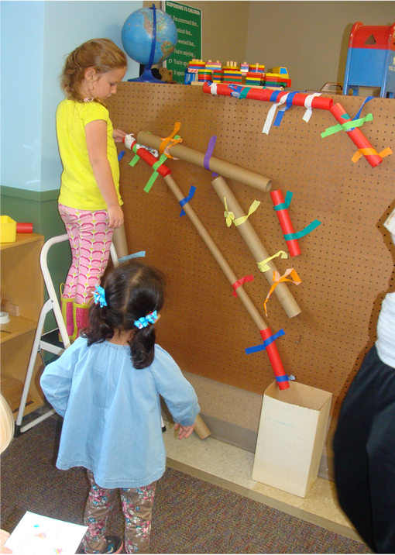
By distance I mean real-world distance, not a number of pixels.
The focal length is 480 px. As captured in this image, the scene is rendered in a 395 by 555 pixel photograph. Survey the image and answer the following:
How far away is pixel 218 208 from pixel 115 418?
1.17 metres

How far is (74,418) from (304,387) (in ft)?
3.64

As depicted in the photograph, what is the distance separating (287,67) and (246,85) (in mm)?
3032

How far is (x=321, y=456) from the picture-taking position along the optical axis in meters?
2.14

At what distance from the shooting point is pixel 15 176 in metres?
2.28

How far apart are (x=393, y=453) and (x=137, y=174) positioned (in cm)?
178

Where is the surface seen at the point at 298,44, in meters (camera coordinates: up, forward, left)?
(2.25, 4.66, -0.98)

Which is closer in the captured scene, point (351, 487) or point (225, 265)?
point (351, 487)

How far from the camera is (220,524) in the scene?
1776 millimetres

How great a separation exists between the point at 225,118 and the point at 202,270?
28.1 inches

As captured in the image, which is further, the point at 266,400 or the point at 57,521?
the point at 266,400

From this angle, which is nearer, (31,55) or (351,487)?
(351,487)

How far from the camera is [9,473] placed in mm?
1991

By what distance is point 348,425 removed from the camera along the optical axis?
46.6 inches

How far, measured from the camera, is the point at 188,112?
7.18 feet

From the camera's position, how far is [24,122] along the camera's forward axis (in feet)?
7.20

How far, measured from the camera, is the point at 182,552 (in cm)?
73

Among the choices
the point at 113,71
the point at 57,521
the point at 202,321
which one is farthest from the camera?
the point at 202,321

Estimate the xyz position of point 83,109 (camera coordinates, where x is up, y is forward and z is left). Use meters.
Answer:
(0.67, 1.92, 0.46)

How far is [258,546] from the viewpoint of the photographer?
100 cm

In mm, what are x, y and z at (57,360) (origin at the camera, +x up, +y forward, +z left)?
(-249, 1442, 419)

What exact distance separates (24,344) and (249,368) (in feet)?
3.66

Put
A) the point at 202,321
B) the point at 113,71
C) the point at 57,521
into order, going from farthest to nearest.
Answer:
the point at 202,321 > the point at 113,71 > the point at 57,521
